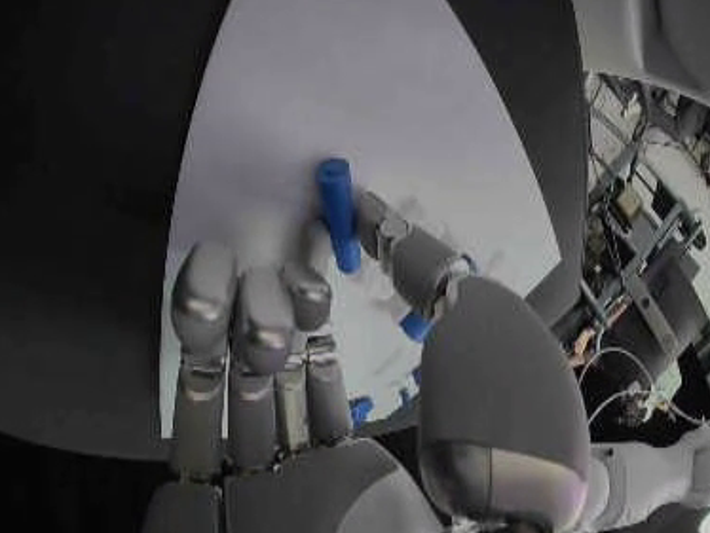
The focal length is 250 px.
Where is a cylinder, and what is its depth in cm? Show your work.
Pixel: (338, 211)
Edge pixels: (331, 157), (345, 274)
Size in pixels = sqrt((345 - 331)^2 + (274 - 157)^2) = 118 px
True size: about 5.3 cm
Depth = focal length * true size / size in pixels = 250 * 5.3 / 118 = 11.2 cm
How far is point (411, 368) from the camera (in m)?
0.31
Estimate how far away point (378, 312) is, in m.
0.20
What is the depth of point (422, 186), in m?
0.13
